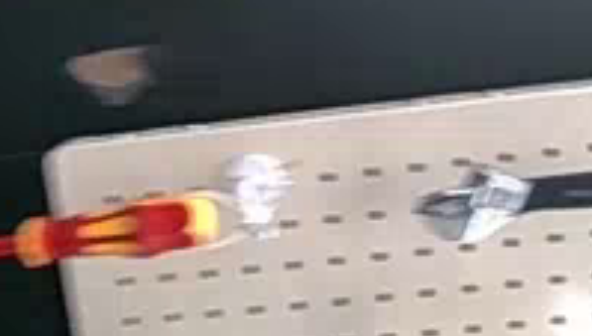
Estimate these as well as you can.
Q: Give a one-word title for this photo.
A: Tools
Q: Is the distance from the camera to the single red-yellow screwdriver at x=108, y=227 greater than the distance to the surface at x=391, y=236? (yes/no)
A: No
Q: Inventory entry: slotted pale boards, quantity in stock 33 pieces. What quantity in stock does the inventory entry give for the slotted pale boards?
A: 33 pieces
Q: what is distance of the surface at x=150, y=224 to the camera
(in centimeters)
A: 36.3
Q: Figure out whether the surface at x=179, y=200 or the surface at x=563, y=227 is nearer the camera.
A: surface at x=179, y=200
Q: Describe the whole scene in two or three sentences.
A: A pale board with rows of small slots stands out against a dark background. A tool with a red and yellow handle is on the left beside a shiny whitish object, and a silver-headed tool with a black handle is on the right. The picture is rather blurry.
